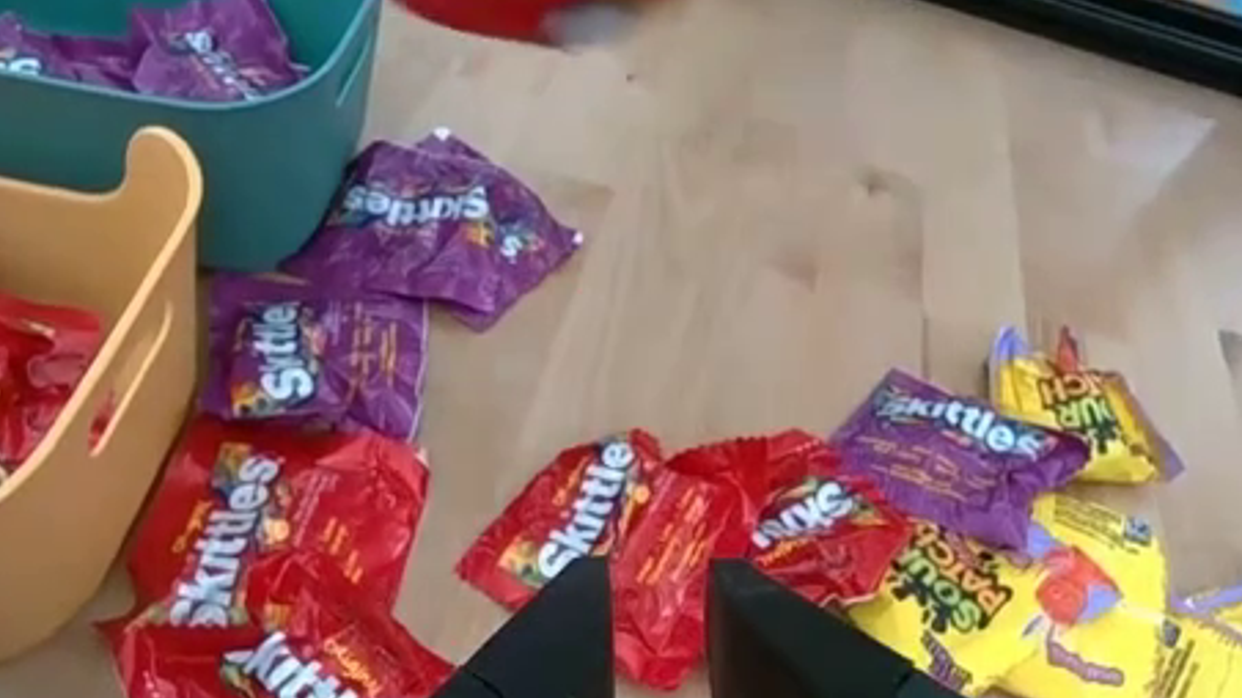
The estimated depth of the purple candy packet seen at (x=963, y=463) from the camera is 30 cm.
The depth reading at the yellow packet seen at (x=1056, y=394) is 32 cm.
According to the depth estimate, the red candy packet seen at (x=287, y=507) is 25 cm from the camera.
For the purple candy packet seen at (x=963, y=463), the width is 7 cm.
